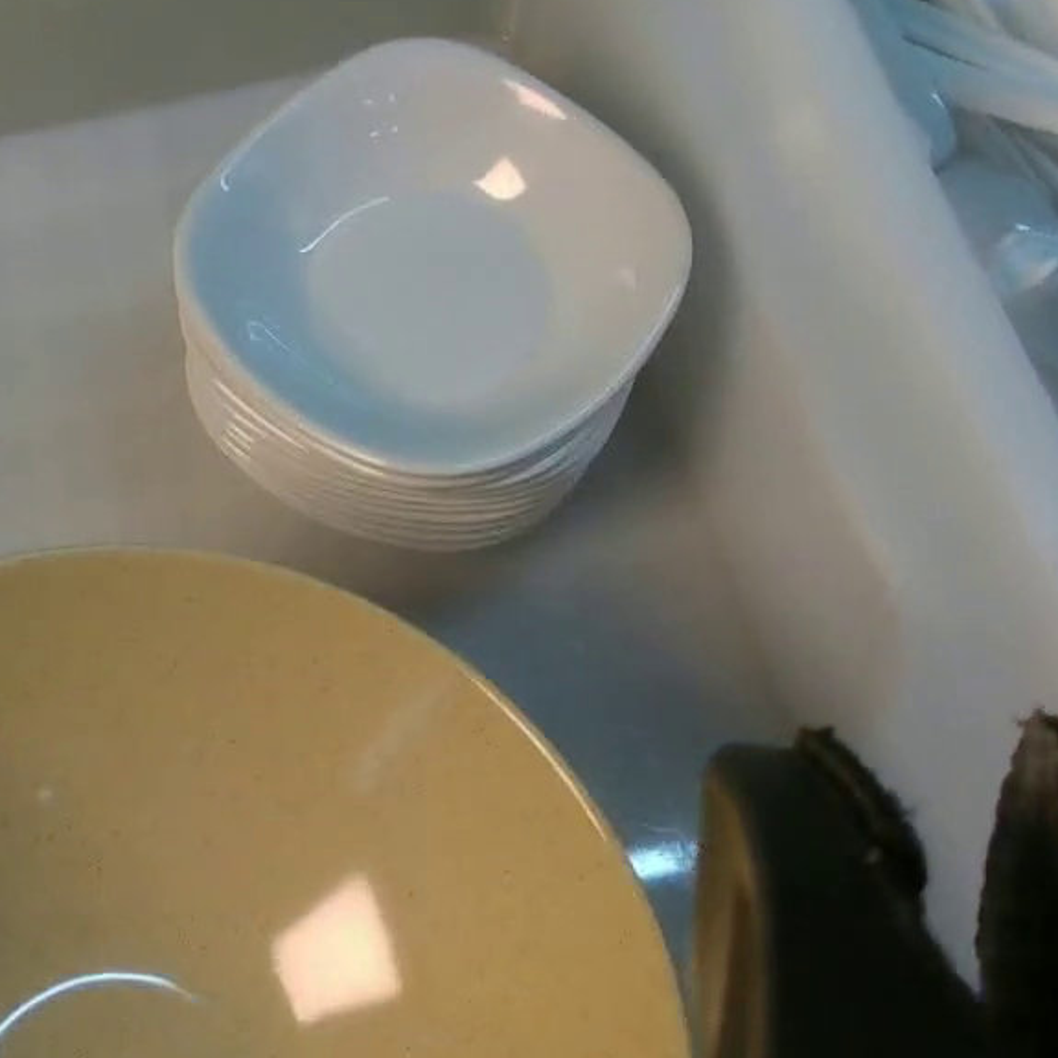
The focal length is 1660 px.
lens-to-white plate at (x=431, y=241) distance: 19 inches
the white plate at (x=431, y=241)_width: 5 inches
